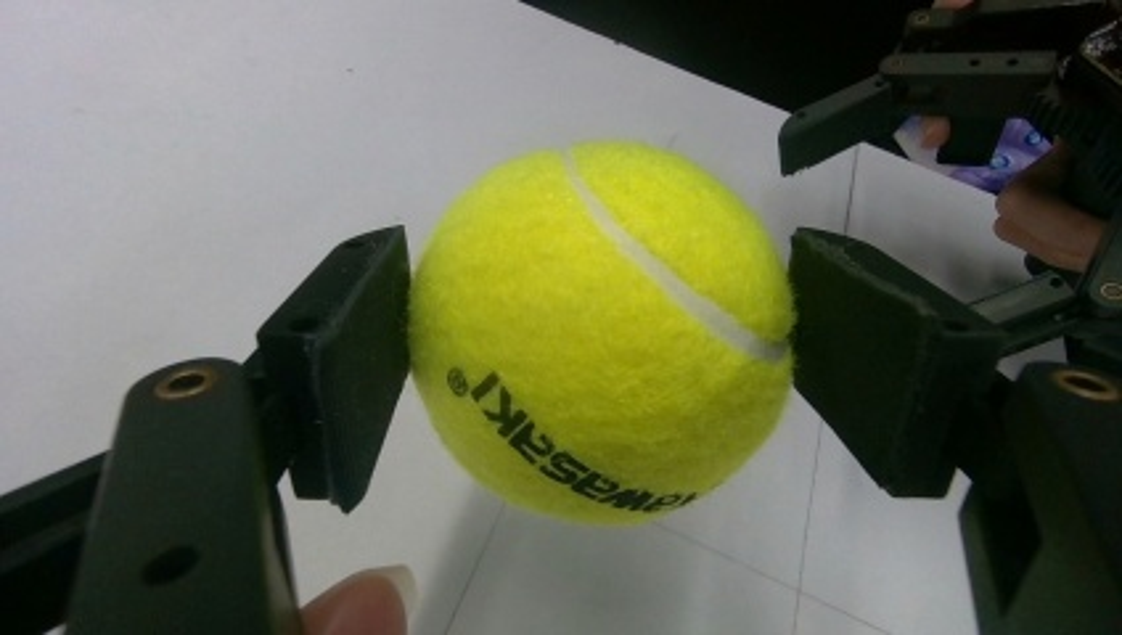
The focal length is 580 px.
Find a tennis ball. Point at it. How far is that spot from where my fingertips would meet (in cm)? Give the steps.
Where the fingertips would meet: pixel (585, 292), depth ≈ 10.8 cm
Tennis ball: pixel (602, 313), depth ≈ 8.2 cm
Forward = object depth - fingertip depth = 8.2 - 10.8 = -2.6 cm
Right of the fingertips ≈ 0.1 cm
Down from the fingertips ≈ 0.4 cm
Straight-line distance = √(forward² + right² + down²) = √((-2.6)² + 0.1² + 0.4²) = 2.6 cm
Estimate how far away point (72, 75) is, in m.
0.225
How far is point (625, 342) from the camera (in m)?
0.082
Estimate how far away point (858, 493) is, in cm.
19.8
